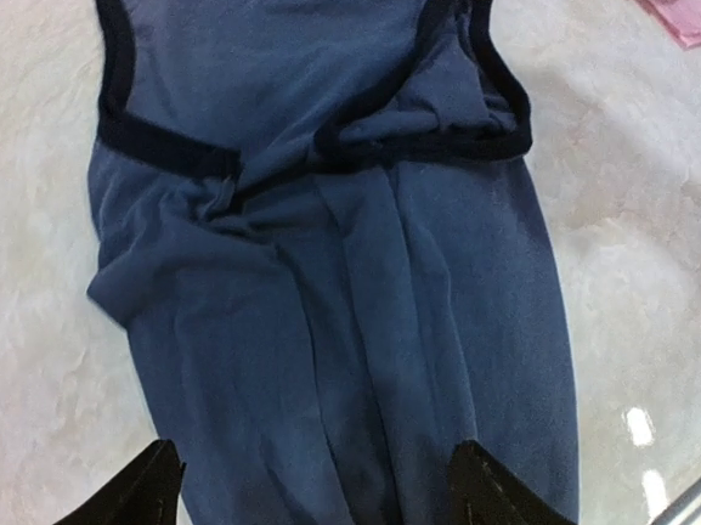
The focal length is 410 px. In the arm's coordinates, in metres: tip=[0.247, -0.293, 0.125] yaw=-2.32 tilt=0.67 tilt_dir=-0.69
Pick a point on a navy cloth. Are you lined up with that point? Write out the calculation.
Navy cloth: pixel (328, 280)
Where the gripper would land, going straight down: (324, 404)
Error right in the picture ~ 0.002 m
Error up in the picture ~ 0.066 m
Picture right, in the arm's axes = (cos(yaw), sin(yaw)) = (cos(-2.32), sin(-2.32)) = (-0.681, -0.732)
Picture up, in the arm's axes = (-sin(yaw), cos(yaw)) = (0.732, -0.681)
Move = error right * picture right + error up * picture up = 0.002 * (-0.681, -0.732) + 0.066 * (0.732, -0.681) = (0.047, -0.046) m
New position = tip + move = (0.247, -0.293) + (0.047, -0.046) = (0.294, -0.339) m
Length of the move = sqrt(0.047**2 + (-0.046)**2) = 0.066 m
Lined up (within 0.02 m)? 0.066 >= 0.02, so no
